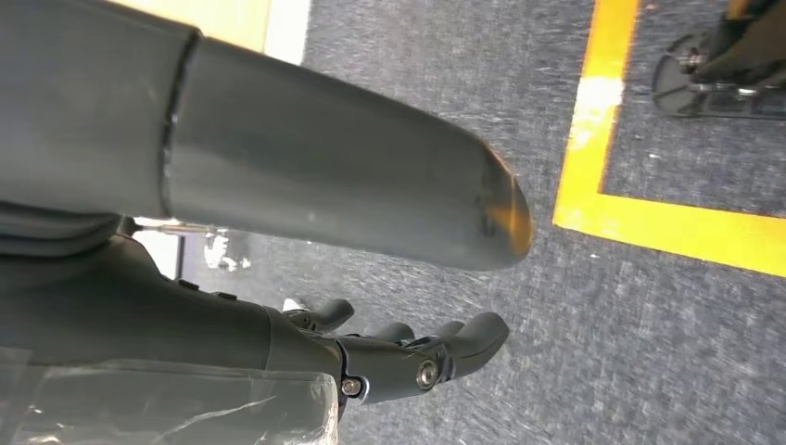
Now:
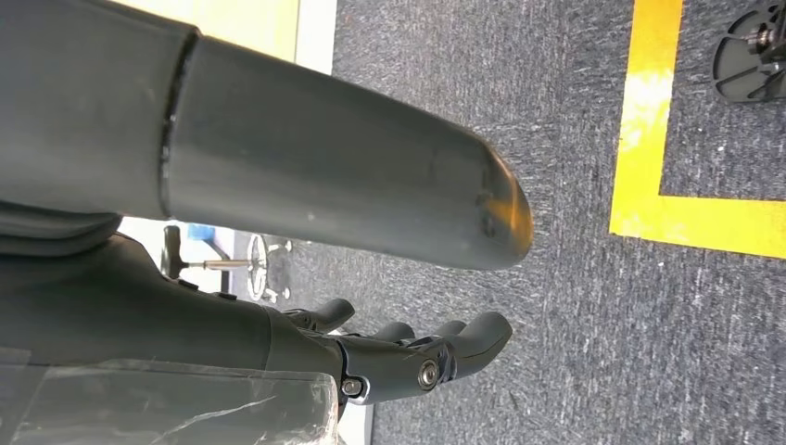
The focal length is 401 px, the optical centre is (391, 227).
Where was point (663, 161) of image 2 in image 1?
[603, 162]
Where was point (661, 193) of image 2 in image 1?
[599, 191]
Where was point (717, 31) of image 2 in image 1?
[660, 49]
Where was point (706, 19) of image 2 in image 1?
[652, 36]
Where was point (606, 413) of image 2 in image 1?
[535, 387]
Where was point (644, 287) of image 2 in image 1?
[577, 276]
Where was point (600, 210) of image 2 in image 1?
[546, 203]
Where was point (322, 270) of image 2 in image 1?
[282, 242]
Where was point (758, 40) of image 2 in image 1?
[688, 62]
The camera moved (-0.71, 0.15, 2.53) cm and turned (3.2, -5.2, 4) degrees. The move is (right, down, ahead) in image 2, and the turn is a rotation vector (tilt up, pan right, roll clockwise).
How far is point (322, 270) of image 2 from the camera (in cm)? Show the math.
In image 1: (282, 242)
Lens distortion: small
With the camera's turn undone = (282, 242) rotated by (-3.2, 5.2, -4) degrees = (322, 270)
Parallax in x = 322 - 322 = 0 px, too small to triangulate
Estimated depth ≈ 139.6 cm
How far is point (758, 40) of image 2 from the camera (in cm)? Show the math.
In image 1: (688, 62)
Lens distortion: small
With the camera's turn undone = (688, 62) rotated by (-3.2, 5.2, -4) degrees = (728, 54)
Parallax in x = 728 - 758 = -30 px
Pixels from centre = 728 - 391 = 337 px
Depth = (focal length * move right - pixels from centre * move ahead) / parallax = (401 * (-0.71) - 337 * 2.53) / (-30) = (-284.71 - 852.61) / (-30) = -1137.32 / (-30) = 37.9 cm
